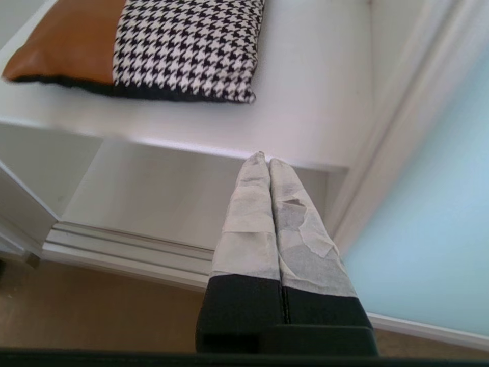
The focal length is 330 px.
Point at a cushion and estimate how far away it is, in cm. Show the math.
Position in the image: (167, 50)
Edges: (25, 43), (256, 51)
Apparent size = sqrt((256 - 25)^2 + (51 - 43)^2) = 231 px
Real size ≈ 40.3 cm
Depth = focal length * real size / apparent size = 330 * 40.3 / 231 = 57.6 cm
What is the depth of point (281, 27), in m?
0.72
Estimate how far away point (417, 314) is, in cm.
77.6
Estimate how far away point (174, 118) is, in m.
0.57
